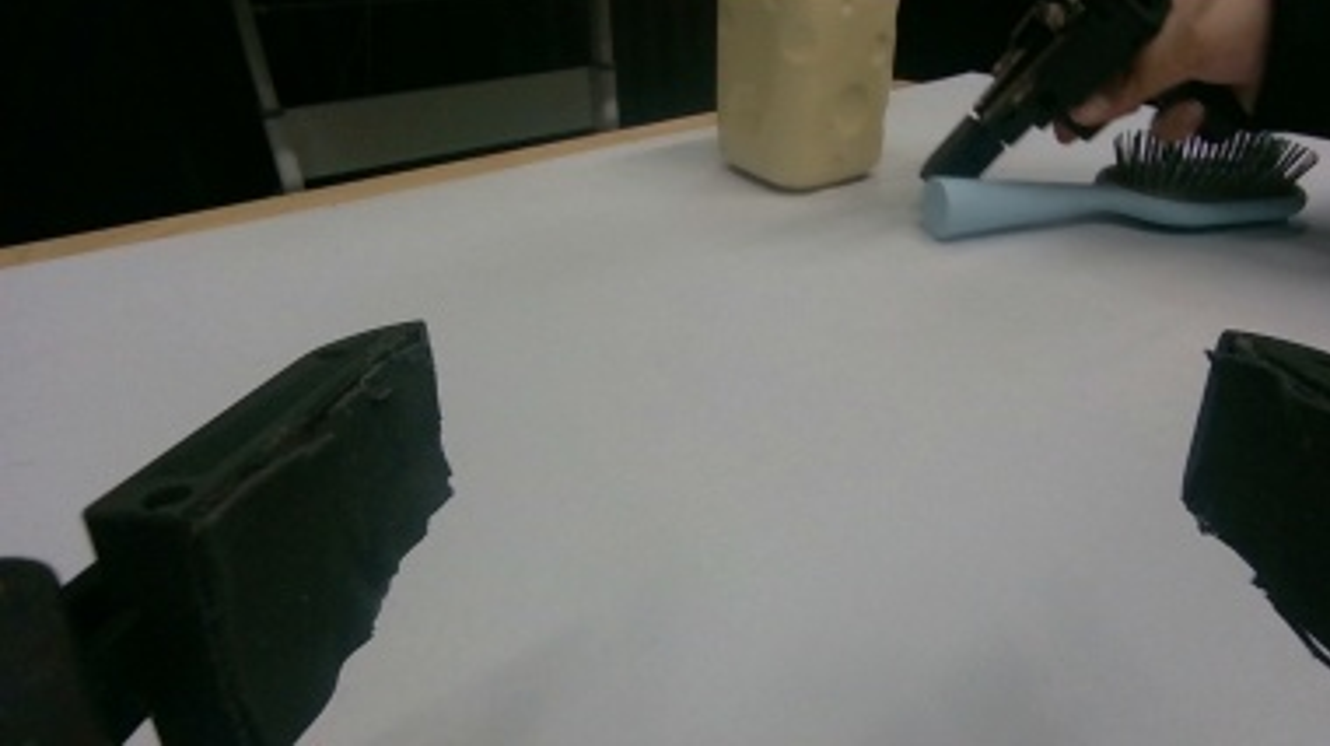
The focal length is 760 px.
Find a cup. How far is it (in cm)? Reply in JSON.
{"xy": [806, 19], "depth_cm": 39.5}
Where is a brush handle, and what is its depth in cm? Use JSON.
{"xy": [971, 208], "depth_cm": 37.7}
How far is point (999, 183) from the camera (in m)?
0.387
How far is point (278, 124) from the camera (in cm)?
150.7
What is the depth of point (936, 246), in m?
0.379
